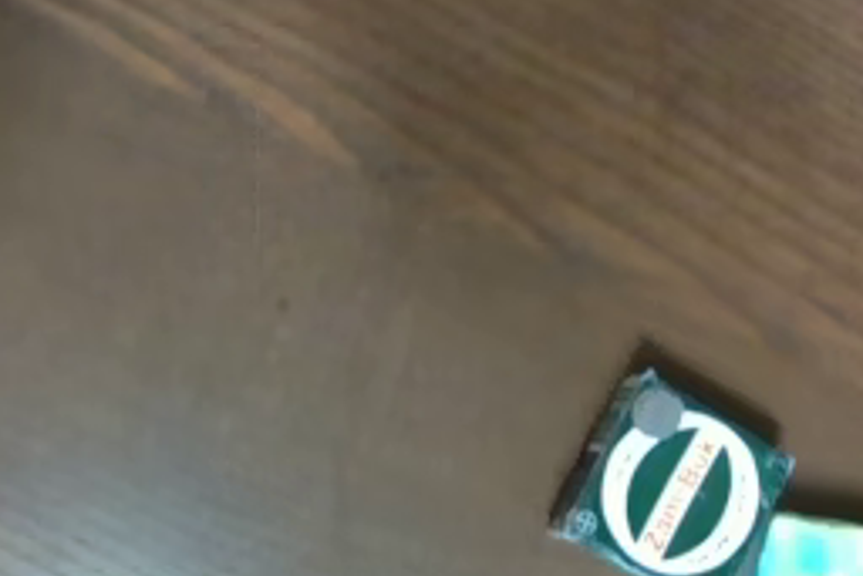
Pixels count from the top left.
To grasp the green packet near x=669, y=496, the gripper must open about 0.066 m.
